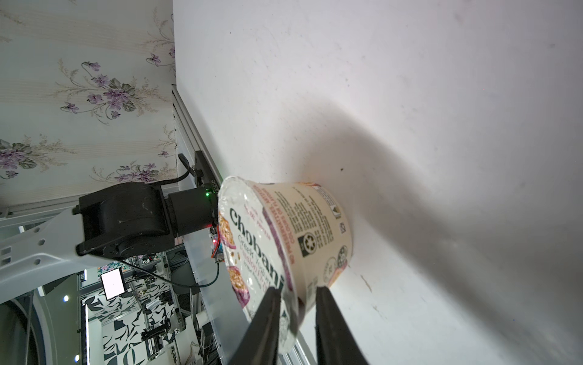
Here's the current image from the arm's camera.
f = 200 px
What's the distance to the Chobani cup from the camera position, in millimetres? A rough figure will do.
around 83 millimetres
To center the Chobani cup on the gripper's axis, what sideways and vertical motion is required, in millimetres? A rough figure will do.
left by 2 millimetres and up by 31 millimetres
